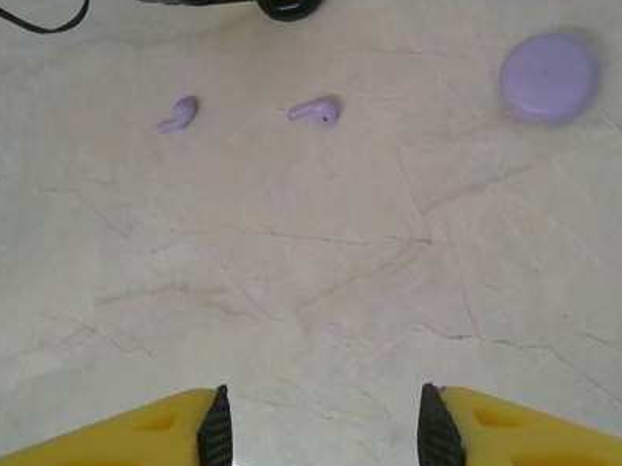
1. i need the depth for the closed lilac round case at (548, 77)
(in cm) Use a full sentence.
From the viewpoint of this photo, the closed lilac round case at (548, 77) is 32.2 cm away.
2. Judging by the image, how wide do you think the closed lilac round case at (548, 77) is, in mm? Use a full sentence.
A grasp on the closed lilac round case at (548, 77) requires a jaw opening of about 49 mm.
